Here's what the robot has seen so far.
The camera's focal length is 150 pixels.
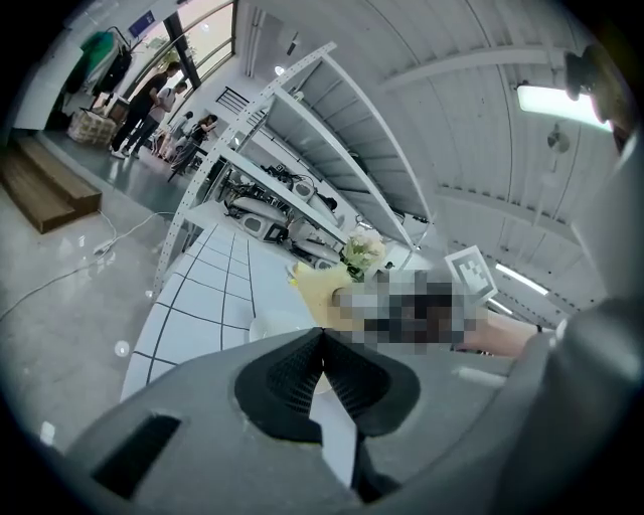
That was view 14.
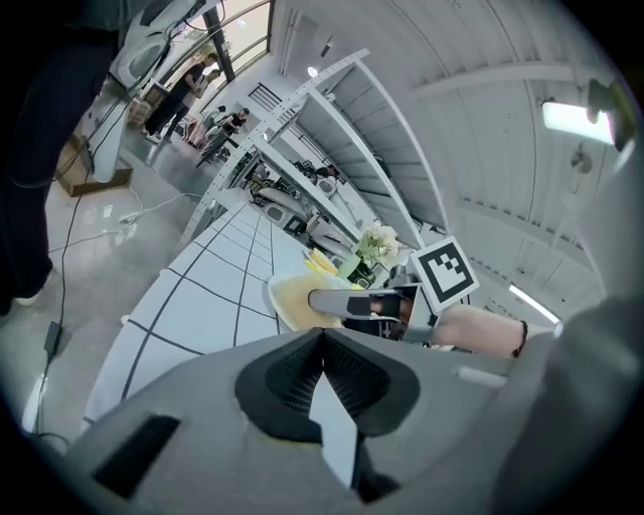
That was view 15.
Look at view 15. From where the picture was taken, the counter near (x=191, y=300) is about 4.4 inches away.
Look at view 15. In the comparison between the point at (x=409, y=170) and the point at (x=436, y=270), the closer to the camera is the point at (x=436, y=270).
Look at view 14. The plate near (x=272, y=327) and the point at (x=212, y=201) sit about 49.3 inches from each other.
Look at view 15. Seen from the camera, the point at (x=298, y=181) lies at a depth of 31.6 inches.
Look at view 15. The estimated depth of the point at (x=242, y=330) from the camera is 5.2 inches.
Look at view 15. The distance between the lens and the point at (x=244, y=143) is 24.5 inches.
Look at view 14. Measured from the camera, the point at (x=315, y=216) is 36.8 inches away.
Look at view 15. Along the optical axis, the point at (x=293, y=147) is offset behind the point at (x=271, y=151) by 173.8 inches.
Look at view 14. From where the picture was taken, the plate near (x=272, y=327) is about 8.7 inches away.
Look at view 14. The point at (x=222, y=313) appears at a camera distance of 7.3 inches.
